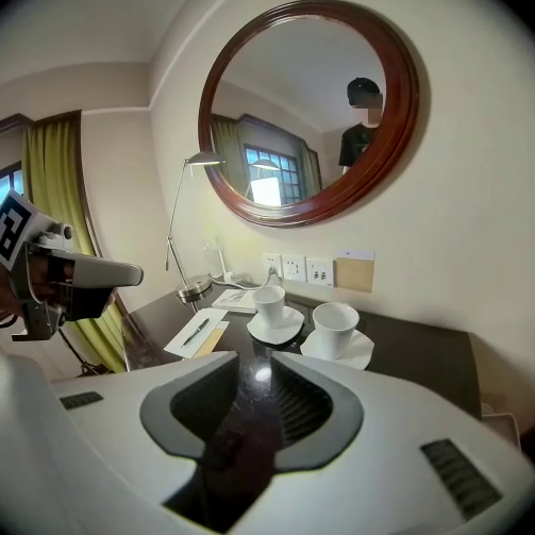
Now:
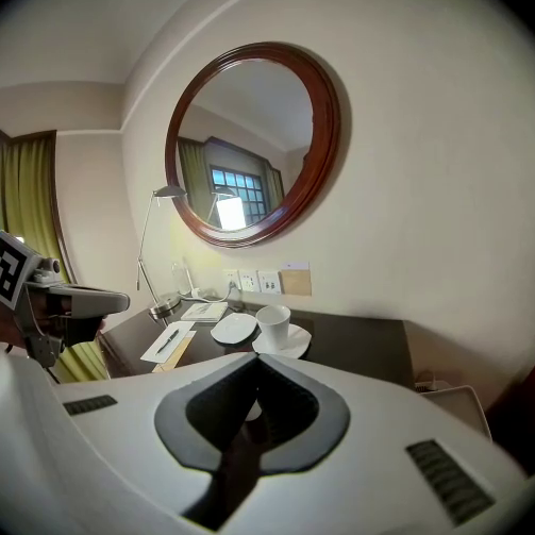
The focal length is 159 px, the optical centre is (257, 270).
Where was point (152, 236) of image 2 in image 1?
[183, 215]
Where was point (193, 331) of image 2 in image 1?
[225, 321]
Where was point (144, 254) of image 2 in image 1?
[174, 234]
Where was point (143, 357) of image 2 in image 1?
[166, 348]
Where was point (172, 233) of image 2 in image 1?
[205, 210]
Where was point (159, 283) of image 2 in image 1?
[189, 264]
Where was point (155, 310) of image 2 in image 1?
[184, 292]
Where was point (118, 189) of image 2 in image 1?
[148, 167]
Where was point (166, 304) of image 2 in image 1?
[196, 288]
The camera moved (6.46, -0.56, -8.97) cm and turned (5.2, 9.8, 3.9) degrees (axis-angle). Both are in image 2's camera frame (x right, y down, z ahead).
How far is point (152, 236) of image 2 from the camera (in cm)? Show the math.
Match in image 1: (183, 215)
Lens distortion: too large to triangulate
Estimated depth ≈ 102.0 cm
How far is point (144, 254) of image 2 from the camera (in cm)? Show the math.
Match in image 1: (174, 234)
Lens distortion: too large to triangulate
Estimated depth ≈ 123.3 cm
